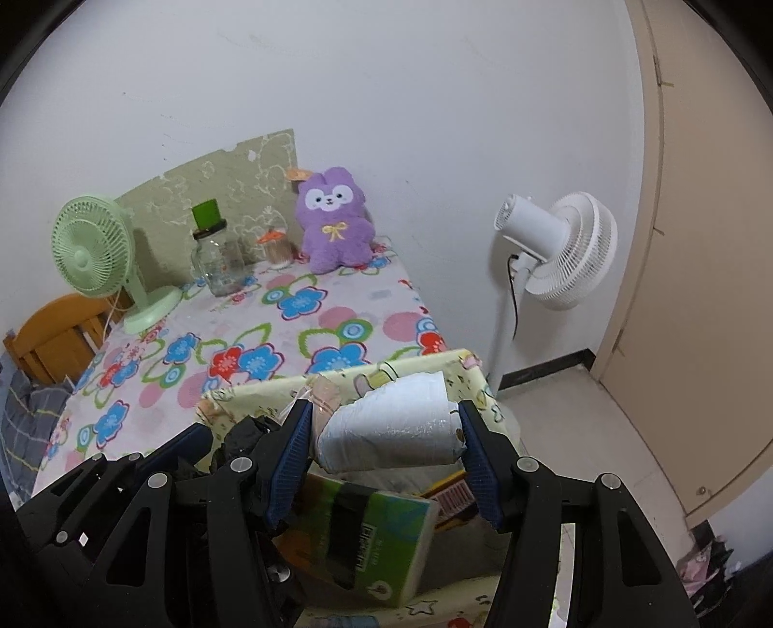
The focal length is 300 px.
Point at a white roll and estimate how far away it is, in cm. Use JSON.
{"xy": [391, 430], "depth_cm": 10.2}
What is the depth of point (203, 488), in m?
0.07
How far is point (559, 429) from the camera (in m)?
0.96
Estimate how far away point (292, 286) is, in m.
0.51
